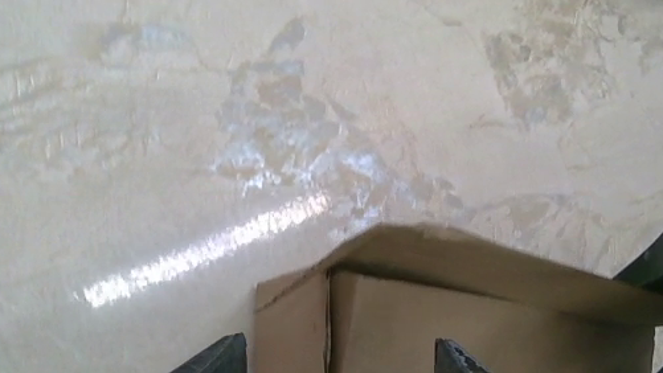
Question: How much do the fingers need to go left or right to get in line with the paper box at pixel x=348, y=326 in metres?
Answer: 0.002 metres to the right

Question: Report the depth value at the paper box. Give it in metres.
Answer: Approx. 0.183 metres

